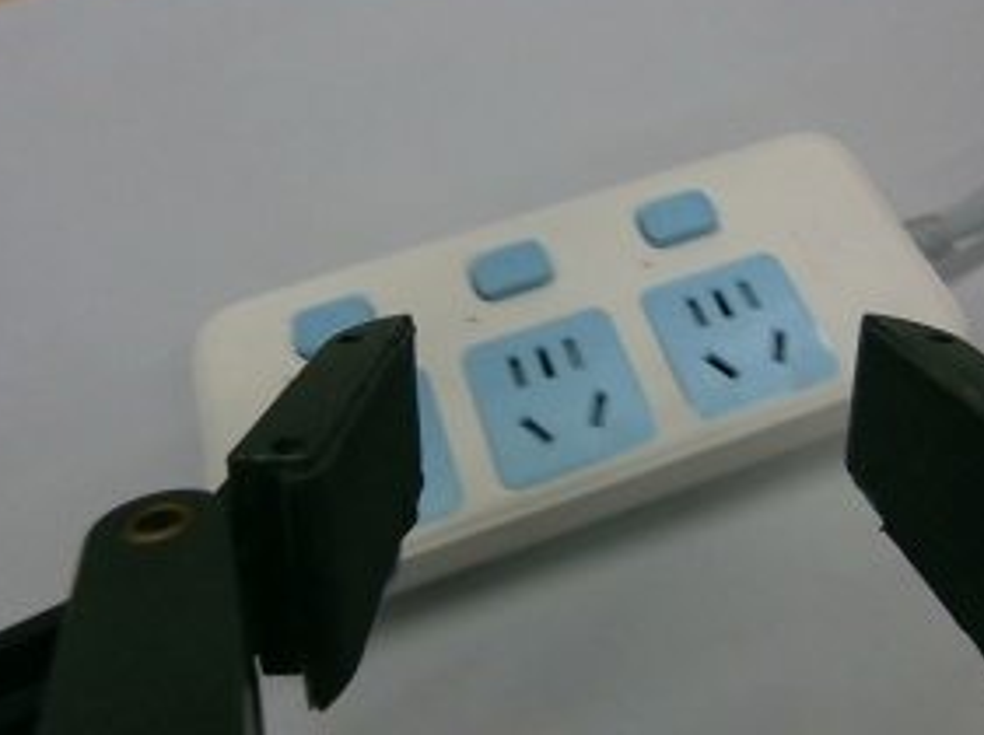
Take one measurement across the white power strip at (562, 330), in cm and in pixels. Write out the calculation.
Real size ~ 7.2 cm
Endpoints: (526, 219), (622, 508)
Size in the image = sqrt((622 - 526)**2 + (508 - 219)**2) = 305 px
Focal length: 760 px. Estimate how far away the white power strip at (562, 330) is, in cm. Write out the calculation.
Depth = focal length * real size / size in the image = 760 * 7.2 / 305 = 17.9 cm
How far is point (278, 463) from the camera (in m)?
0.069
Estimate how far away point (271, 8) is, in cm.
27.3
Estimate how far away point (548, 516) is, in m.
0.155
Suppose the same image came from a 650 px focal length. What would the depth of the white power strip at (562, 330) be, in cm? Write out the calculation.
Depth = focal length * real size / size in the image = 650 * 7.2 / 305 = 15.3 cm
